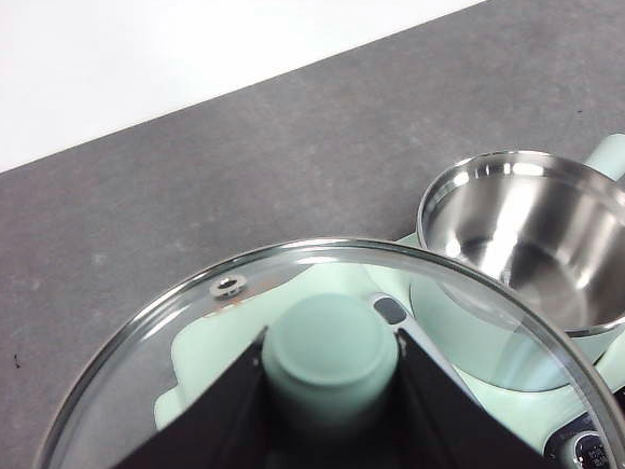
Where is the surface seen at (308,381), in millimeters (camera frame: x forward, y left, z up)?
(99, 1, -29)

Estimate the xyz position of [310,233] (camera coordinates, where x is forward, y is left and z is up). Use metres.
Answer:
(0.520, 0.002, 0.001)

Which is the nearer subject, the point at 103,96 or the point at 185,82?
the point at 103,96

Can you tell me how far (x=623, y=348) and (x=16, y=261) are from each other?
1.856ft

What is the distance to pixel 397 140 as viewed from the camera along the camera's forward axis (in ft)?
1.975

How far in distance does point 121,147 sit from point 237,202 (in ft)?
0.612

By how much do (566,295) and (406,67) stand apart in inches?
17.08

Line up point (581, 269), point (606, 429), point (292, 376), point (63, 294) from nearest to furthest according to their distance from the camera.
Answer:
point (292, 376) < point (606, 429) < point (581, 269) < point (63, 294)

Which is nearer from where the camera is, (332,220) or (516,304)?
(516,304)

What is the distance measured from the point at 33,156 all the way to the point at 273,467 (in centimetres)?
62.5

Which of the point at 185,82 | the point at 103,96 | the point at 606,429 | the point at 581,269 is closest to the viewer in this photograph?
the point at 606,429

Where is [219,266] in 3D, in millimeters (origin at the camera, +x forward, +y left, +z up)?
(179, 34, -12)

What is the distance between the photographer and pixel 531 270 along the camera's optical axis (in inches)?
15.60

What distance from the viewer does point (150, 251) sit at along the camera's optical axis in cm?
52.0

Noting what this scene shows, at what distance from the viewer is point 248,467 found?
9.1cm

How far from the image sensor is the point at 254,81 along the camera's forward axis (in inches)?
27.40

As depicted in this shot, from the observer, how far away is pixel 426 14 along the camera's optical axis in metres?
0.762

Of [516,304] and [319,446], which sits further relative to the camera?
[516,304]

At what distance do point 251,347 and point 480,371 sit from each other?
0.255 meters

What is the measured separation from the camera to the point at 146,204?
563 mm

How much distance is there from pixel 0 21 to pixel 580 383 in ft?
1.931

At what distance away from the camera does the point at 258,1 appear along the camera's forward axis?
0.615m

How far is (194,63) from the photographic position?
2.075 ft
